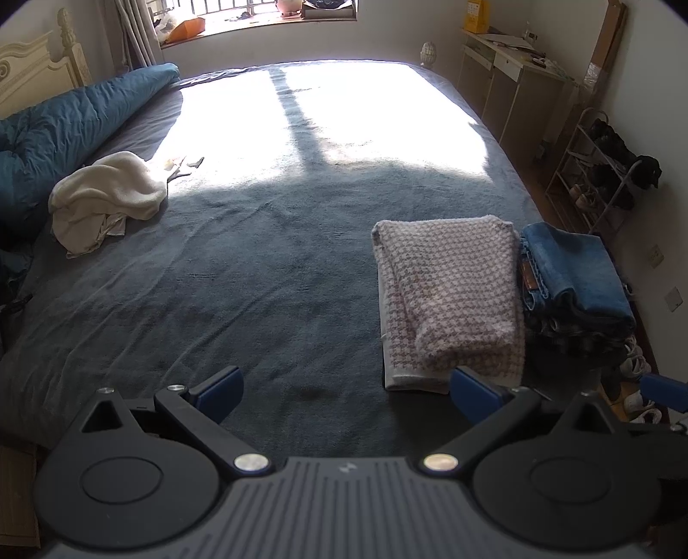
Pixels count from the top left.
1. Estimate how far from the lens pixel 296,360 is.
54.5 centimeters.
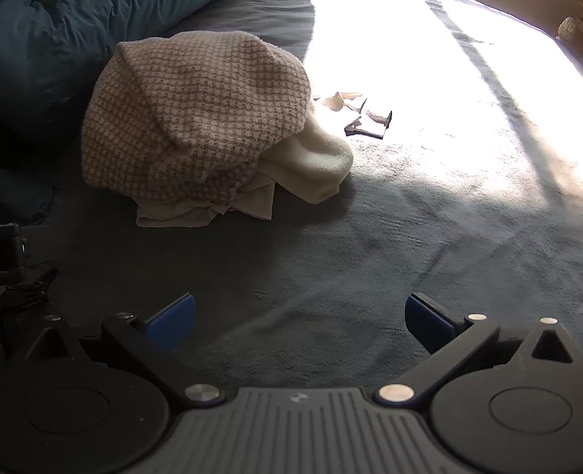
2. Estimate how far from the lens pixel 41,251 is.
45.1 centimeters.
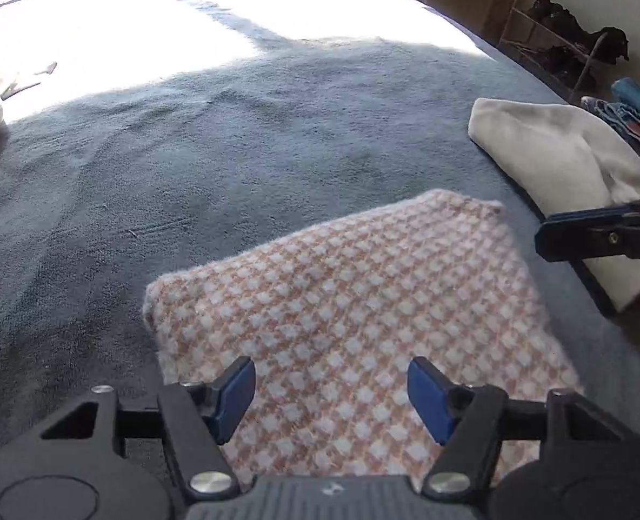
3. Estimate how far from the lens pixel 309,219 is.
34.8 centimeters.
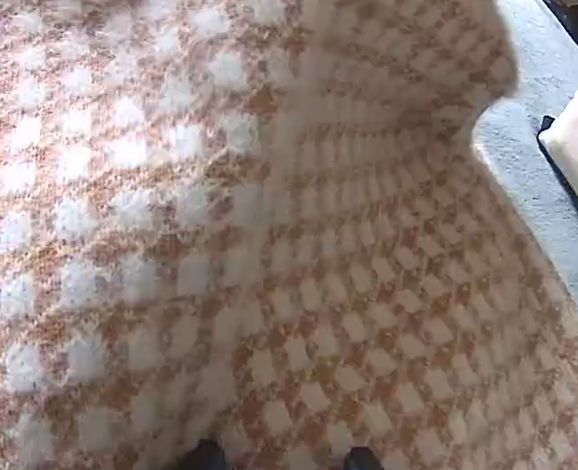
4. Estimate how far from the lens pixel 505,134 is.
39.9 centimeters.
